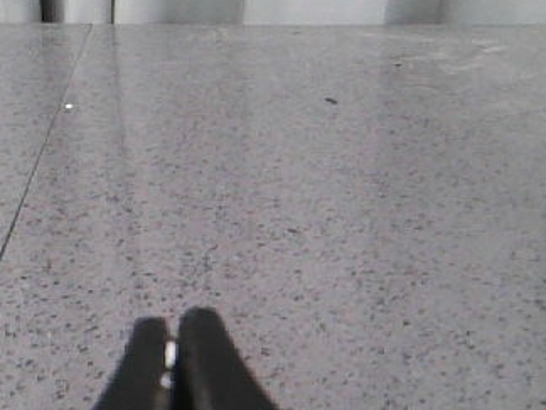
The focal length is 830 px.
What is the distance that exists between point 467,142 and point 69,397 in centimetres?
28.6

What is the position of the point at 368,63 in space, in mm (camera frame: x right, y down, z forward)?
(67, -101, 597)

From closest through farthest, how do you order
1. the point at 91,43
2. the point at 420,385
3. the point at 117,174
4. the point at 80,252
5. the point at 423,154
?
the point at 420,385, the point at 80,252, the point at 117,174, the point at 423,154, the point at 91,43

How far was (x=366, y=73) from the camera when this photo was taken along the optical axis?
22.71 inches

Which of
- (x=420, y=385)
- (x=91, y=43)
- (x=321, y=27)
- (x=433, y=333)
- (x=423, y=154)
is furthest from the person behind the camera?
(x=321, y=27)

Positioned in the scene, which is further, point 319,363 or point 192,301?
point 192,301

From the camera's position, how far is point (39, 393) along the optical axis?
0.261m

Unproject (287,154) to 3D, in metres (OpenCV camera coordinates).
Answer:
(0.008, -0.027, 0.443)

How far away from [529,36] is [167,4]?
0.289 meters

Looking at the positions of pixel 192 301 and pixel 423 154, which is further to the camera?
pixel 423 154

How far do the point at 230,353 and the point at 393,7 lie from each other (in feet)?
2.046

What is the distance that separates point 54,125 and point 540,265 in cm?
26.4

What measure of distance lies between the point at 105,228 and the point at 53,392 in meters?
0.107

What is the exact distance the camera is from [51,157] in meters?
0.422

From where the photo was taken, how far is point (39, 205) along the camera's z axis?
375 mm

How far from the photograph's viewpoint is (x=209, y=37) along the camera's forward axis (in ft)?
2.102

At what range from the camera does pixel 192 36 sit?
2.112 feet

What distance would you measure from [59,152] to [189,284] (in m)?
0.146

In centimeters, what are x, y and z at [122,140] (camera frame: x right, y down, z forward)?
(-8.2, -3.5, 44.8)

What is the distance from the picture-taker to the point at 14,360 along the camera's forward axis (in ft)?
0.899

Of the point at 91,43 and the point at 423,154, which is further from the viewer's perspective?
the point at 91,43

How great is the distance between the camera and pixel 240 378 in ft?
0.310

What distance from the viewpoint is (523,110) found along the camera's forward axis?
52.0 centimetres
